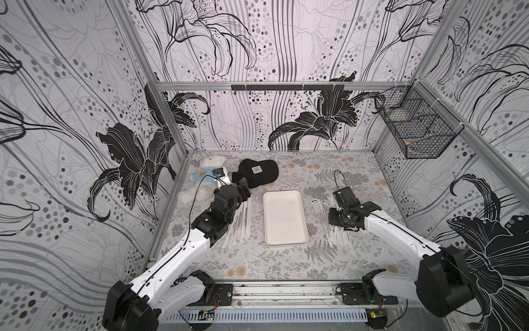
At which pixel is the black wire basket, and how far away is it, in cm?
(417, 122), 90.6 cm
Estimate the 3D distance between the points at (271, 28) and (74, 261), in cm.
101.7
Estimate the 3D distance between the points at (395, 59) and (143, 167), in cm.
119.9
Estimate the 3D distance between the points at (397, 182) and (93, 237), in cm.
133.8
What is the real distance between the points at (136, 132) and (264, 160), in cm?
64.7
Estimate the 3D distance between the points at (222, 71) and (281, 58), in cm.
26.7
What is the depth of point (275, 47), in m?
0.833
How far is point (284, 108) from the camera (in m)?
1.065
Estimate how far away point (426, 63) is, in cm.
85.9
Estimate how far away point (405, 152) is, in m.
0.764
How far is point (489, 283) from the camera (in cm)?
62.1
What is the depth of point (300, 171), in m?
1.141
